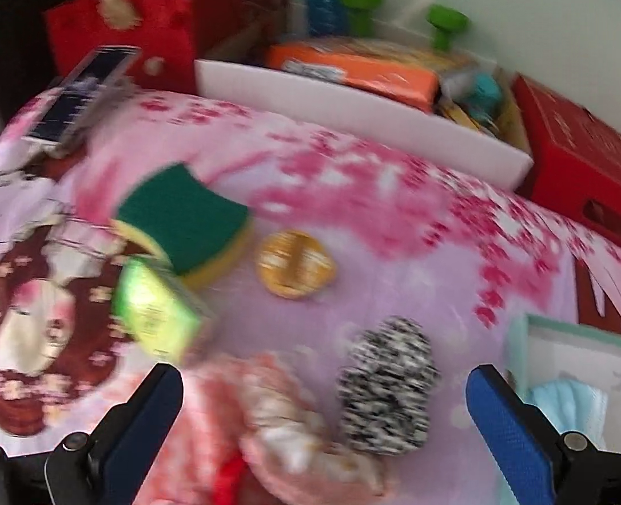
**Question:** Does point x=219, y=295 sit beyond the 14 cm mark from the camera? Format: JSON
**Answer:** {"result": true}

**Question:** Does point x=243, y=222 sit beyond the 50 cm mark from the camera? Format: JSON
**Answer:** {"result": false}

**Question:** Does point x=459, y=256 sit beyond the 20 cm mark from the camera? Format: JSON
**Answer:** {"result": true}

**Question:** Does point x=112, y=278 sit beyond the 10 cm mark from the camera? Format: JSON
**Answer:** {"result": true}

**Question:** Does point x=180, y=308 sit beyond the 9.3 cm mark from the camera? Format: JSON
**Answer:** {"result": true}

